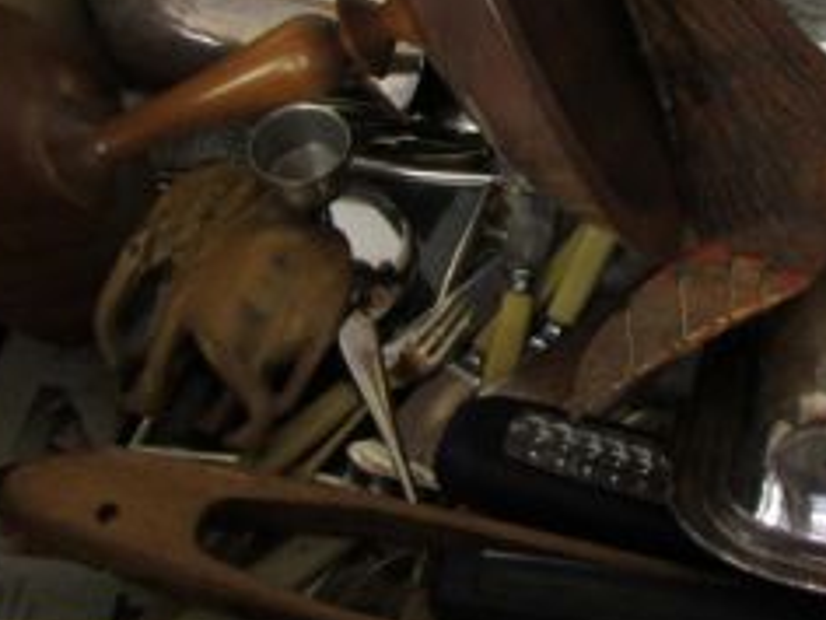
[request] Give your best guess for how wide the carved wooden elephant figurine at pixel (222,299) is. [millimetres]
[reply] My estimate is 100 mm.
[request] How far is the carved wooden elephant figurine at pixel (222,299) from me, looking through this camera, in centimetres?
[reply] I'd say 63.5 cm.
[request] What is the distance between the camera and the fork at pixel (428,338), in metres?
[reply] The depth is 0.662 m.
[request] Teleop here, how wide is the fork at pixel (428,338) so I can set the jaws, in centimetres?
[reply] Just about 2.0 cm.
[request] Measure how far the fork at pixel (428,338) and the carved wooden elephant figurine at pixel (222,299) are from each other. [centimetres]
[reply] Straight line: 8.2 cm.
